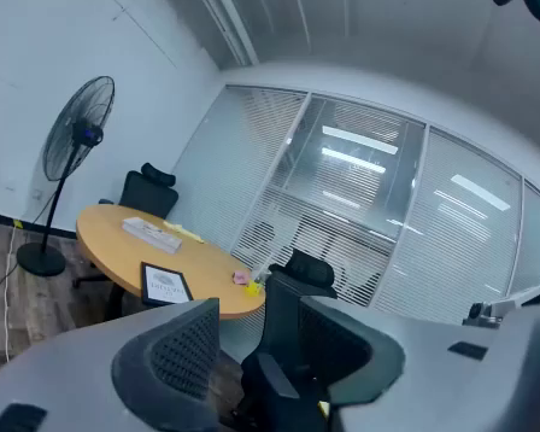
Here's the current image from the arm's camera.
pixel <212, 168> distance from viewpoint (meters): 1.67
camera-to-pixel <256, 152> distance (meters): 1.57
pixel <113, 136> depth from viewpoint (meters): 1.26
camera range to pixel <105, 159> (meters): 1.26
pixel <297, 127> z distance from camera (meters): 1.53
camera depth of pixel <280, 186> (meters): 1.46
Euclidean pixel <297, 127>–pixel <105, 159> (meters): 1.80
